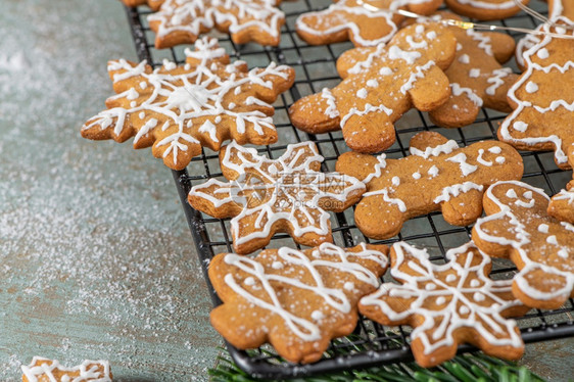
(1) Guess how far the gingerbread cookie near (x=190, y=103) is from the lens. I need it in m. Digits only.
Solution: 0.475
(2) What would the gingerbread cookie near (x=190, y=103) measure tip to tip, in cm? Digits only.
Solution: 9.2
